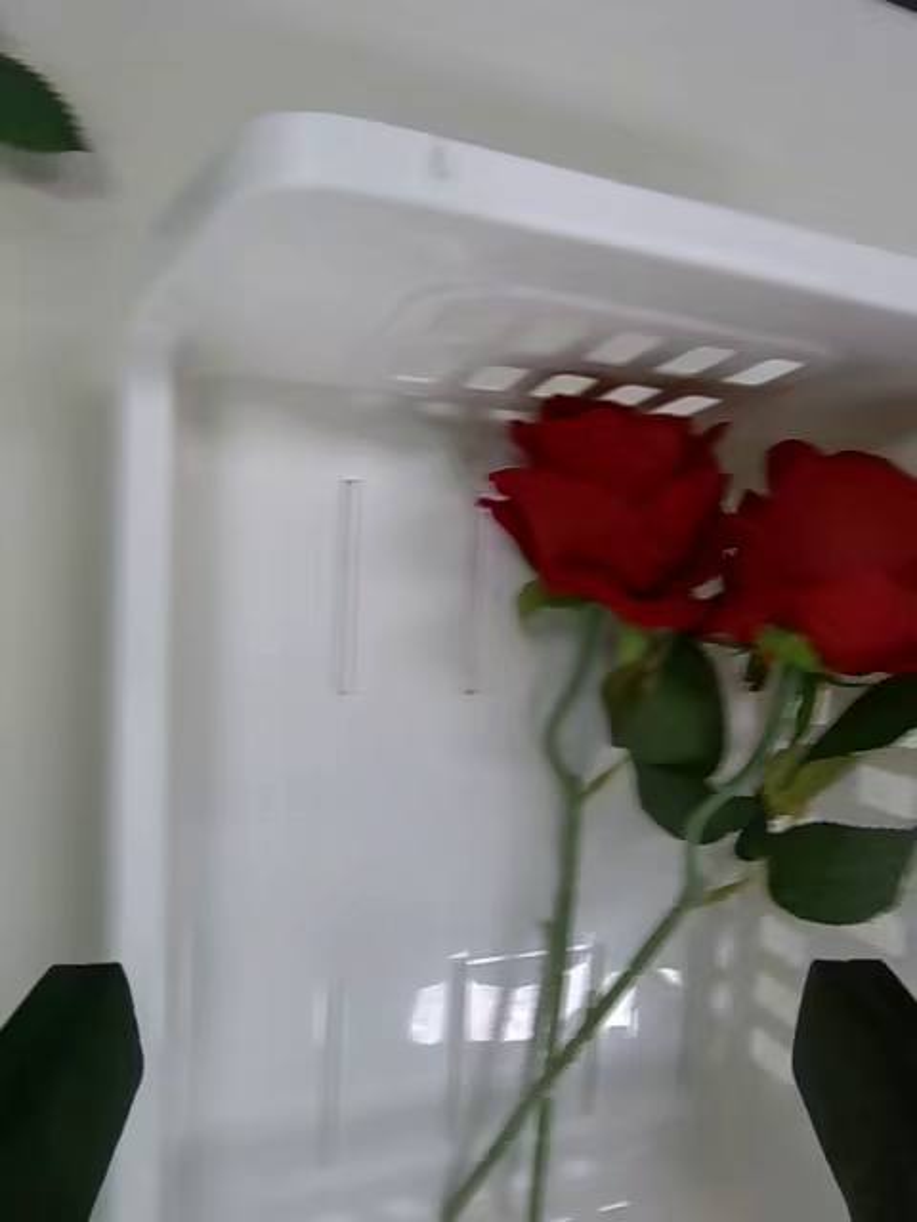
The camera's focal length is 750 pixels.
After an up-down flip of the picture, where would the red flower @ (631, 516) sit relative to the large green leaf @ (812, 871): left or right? left
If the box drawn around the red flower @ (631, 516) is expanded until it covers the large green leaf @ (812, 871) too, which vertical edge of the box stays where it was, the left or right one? left
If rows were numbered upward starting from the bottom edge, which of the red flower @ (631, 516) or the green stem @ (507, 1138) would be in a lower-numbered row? the green stem
